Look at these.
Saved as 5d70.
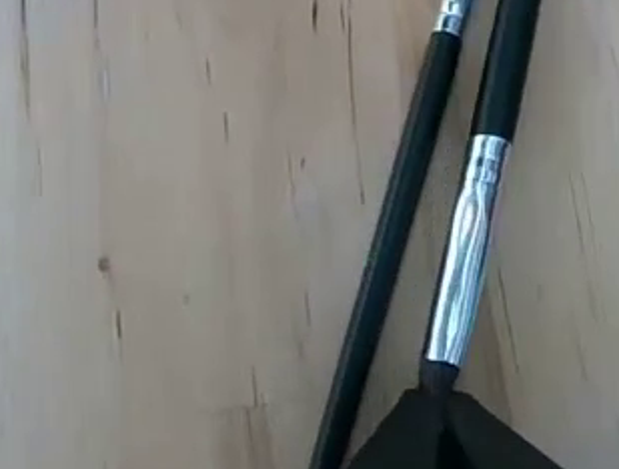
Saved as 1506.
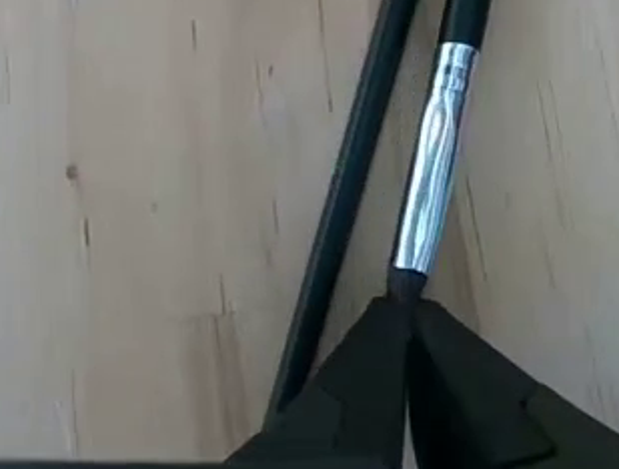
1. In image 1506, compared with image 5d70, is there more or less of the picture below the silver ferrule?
more
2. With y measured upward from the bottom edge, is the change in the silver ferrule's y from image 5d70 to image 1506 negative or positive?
positive
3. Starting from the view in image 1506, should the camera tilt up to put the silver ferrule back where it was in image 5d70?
yes
